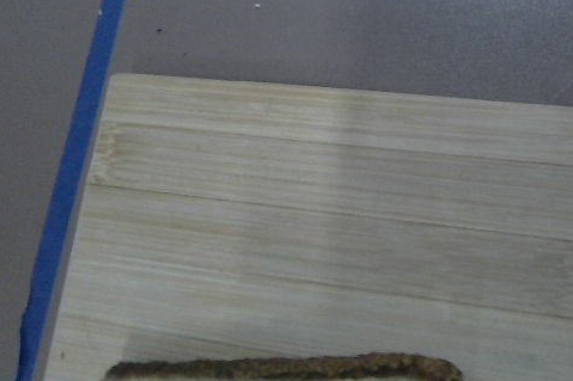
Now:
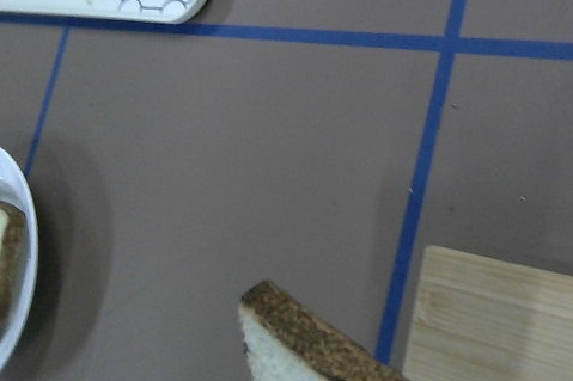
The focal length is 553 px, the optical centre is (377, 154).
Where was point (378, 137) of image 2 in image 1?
out of view
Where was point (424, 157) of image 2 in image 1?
out of view
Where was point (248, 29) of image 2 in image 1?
out of view
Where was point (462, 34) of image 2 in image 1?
out of view
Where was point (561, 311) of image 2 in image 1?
[301, 133]
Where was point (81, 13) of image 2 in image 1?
out of view
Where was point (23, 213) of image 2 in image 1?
out of view
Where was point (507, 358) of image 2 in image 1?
[226, 212]
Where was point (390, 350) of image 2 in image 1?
[60, 241]
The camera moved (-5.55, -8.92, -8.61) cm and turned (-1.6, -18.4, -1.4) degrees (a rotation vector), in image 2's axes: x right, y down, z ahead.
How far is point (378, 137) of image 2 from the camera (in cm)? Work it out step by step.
Same point in image 1: out of view, so can't triangulate
Estimated depth ≈ 35.4 cm
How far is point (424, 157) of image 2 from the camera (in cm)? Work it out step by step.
Same point in image 1: out of view, so can't triangulate
Estimated depth ≈ 33.8 cm
